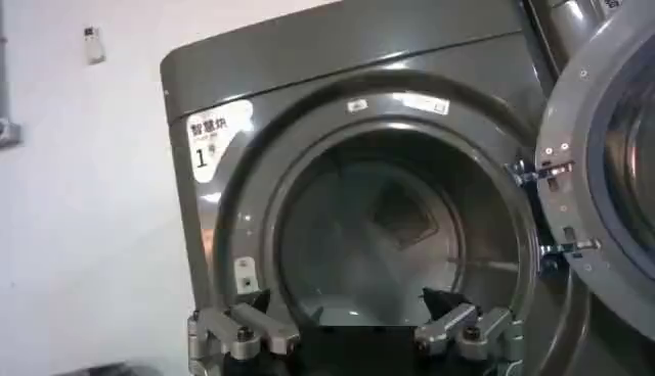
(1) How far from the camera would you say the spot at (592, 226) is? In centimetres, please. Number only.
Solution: 17.1
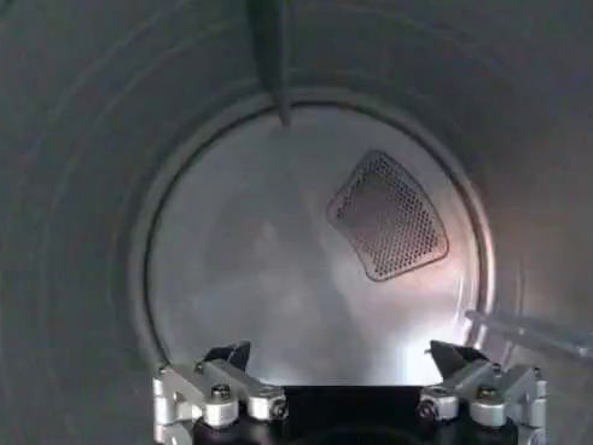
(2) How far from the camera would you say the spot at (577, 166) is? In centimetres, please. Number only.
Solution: 47.0
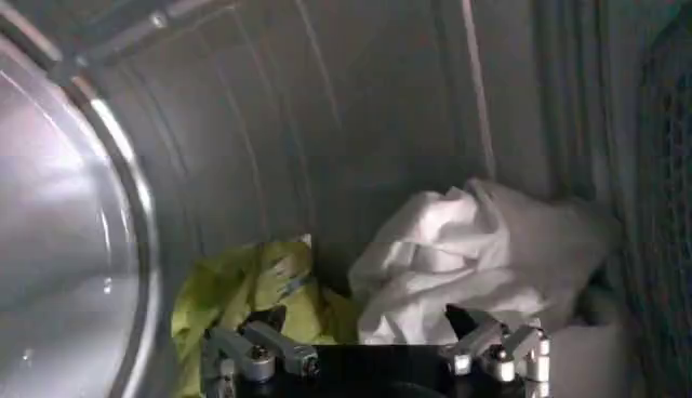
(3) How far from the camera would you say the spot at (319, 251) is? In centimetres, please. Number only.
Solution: 39.3
